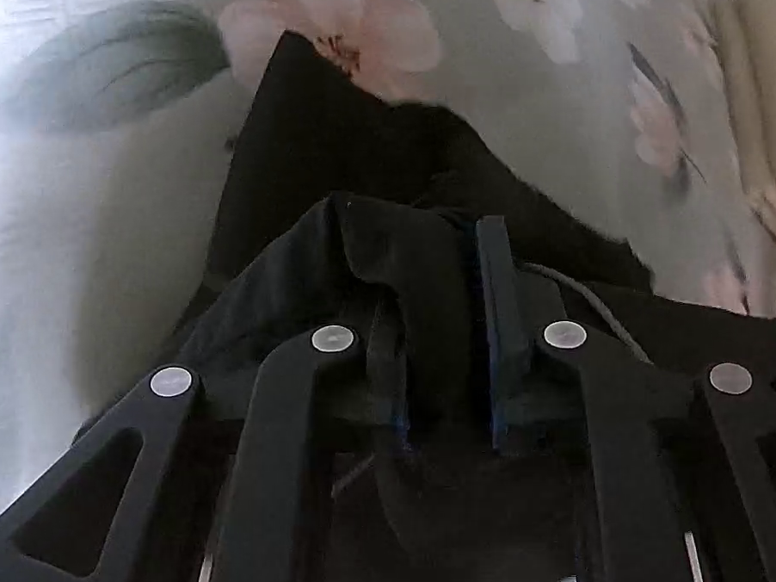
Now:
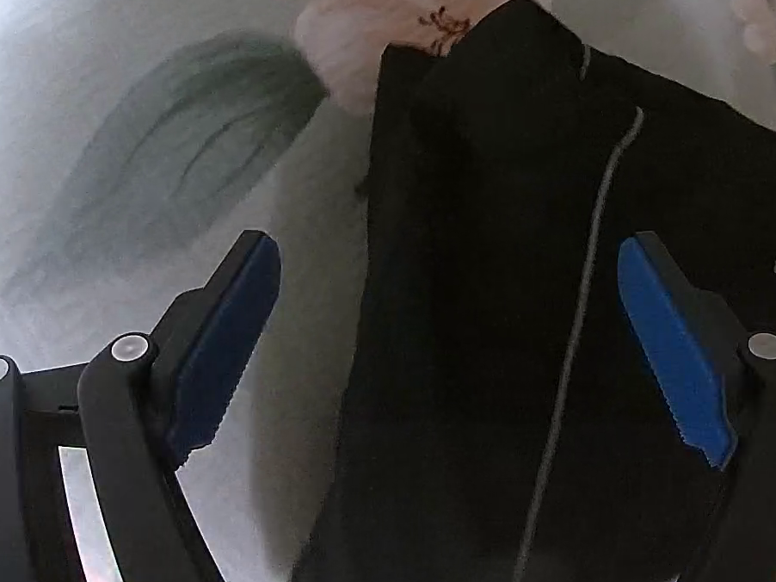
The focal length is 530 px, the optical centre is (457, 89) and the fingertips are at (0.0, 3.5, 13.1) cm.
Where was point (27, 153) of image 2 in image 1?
[1, 32]
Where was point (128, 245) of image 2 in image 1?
[50, 117]
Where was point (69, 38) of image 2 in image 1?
out of view
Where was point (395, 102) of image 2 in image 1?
[274, 79]
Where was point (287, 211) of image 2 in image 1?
[172, 136]
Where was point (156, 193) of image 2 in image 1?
[82, 89]
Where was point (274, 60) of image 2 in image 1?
[197, 30]
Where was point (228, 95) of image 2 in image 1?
[157, 42]
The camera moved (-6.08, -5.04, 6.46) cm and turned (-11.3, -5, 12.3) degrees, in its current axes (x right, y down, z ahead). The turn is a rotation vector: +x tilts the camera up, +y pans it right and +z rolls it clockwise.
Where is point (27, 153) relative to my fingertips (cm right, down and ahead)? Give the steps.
Match in image 1: (1, 32)
Lens distortion: large, but it mostly cancels out here
Corrected for the turn = (1, 32) rotated by (11.3, 5, -12.3) degrees = (55, 22)
Shift in y = 22 − 153 = -131 px
Pixels from centre = 22 − 89 = -67 px
Depth = (focal length × move down − pixels from centre × move ahead) / shift = (530 × (-5.04) − (-67) × 6.46) / (-131) = (-2671.2 − (-432.82)) / (-131) = -2238.38 / (-131) = 17.1 cm
Right of the camera ≈ -18.6 cm
Down from the camera ≈ 2.8 cm
Offset = (right, down, depth) − fingertips = (-18.6, 2.8, 17.1) − (0.0, 3.5, 13.1) = (-18.6, -0.7, 4.0) cm
Would the fingertips close on that exact spot? no
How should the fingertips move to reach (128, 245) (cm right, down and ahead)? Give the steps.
Match in image 1: (50, 117)
Lens distortion: large, but it mostly cancels out here
Corrected for the turn = (50, 117) rotated by (11.3, 5, -12.3) degrees = (124, 90)
Shift in y = 90 − 245 = -155 px
Pixels from centre = 90 − 89 = 1 px
Depth = (focal length × move down − pixels from centre × move ahead) / shift = (530 × (-5.04) − 1 × 6.46) / (-155) = (-2671.2 − 6.46) / (-155) = -2677.66 / (-155) = 17.3 cm
Right of the camera ≈ -13.0 cm
Down from the camera ≈ 6.1 cm
Offset = (right, down, depth) − fingertips = (-13.0, 6.1, 17.3) − (0.0, 3.5, 13.1) = (-13.0, 2.6, 4.2) cm
Would the fingertips close on that exact spot? no
